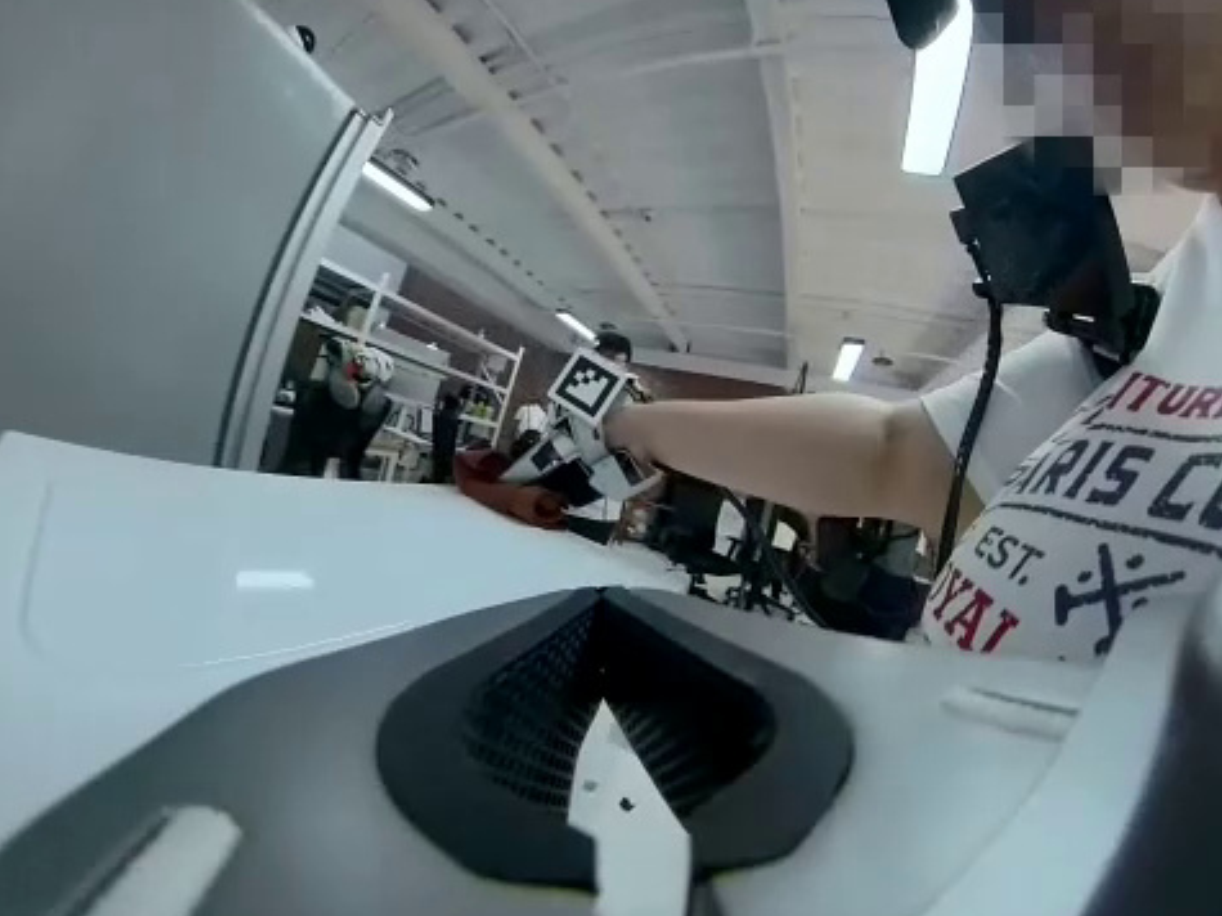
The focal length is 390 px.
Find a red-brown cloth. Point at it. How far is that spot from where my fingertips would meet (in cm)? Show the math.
Where the fingertips would meet: pixel (618, 585), depth ≈ 11.0 cm
Red-brown cloth: pixel (477, 472), depth ≈ 43.8 cm
Ahead = object depth - fingertip depth = 43.8 - 11.0 = 32.8 cm
Right of the fingertips ≈ -14.1 cm
Down from the fingertips ≈ 2.3 cm
Total distance = √(ahead² + right² + down²) = √(32.8² + (-14.1)² + 2.3²) = 35.8 cm
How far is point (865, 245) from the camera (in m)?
2.35
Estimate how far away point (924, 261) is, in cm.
221.9
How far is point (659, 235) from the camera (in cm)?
310.9
